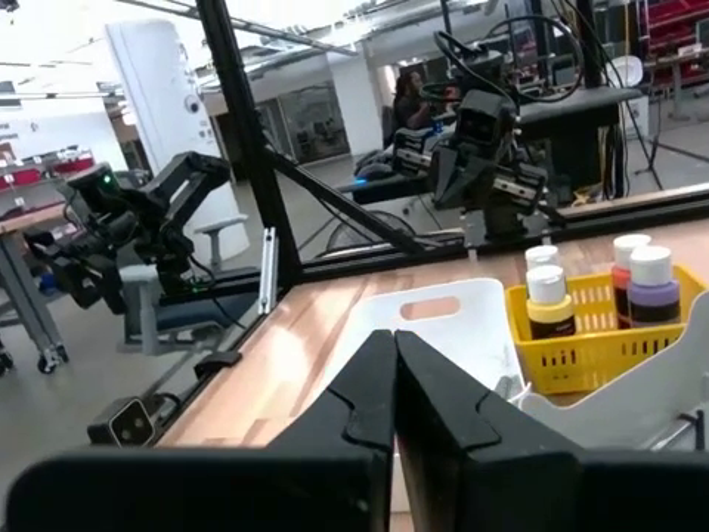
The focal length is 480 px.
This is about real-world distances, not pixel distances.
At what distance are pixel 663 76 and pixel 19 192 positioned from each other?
6703mm

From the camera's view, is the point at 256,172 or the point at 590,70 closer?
the point at 256,172

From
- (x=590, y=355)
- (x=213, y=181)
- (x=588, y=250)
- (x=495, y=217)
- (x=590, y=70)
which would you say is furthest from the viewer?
(x=590, y=70)

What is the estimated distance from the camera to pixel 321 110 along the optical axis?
16.664 ft

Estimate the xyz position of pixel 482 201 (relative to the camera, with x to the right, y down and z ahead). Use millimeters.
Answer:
(148, -74, 560)

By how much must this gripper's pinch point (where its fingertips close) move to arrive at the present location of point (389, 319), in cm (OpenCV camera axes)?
(2.5, 3.4, 36.7)

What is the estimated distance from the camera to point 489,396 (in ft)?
0.239

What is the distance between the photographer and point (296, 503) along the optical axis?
0.035m

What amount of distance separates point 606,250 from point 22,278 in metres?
3.365

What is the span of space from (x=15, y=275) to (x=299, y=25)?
11.099 feet

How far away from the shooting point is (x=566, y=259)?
64.8 cm

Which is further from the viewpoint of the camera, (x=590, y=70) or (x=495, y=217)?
(x=590, y=70)

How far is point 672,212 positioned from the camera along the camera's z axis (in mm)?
671

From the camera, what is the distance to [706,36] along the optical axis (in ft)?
15.083

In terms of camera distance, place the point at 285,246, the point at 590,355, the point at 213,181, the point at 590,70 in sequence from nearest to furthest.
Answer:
the point at 590,355
the point at 285,246
the point at 213,181
the point at 590,70

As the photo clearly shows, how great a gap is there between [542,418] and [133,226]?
729mm

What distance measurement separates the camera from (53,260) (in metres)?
0.707

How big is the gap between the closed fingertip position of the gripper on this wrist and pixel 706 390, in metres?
0.334

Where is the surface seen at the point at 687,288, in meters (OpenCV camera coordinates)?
(0.278, 0.019, 0.402)

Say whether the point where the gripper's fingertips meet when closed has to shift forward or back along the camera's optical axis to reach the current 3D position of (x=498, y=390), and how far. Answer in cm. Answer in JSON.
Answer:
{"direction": "forward", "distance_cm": 29.3}

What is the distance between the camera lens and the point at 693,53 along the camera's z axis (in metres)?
4.570

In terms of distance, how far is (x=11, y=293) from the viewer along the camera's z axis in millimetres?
2954

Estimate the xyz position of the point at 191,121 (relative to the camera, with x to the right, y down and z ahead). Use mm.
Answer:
(-1352, -1191, 3963)

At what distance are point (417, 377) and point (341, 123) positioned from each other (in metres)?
5.271

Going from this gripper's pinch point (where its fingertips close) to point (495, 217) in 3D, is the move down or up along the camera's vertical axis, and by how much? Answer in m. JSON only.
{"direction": "up", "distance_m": 0.091}

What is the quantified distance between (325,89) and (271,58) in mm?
624
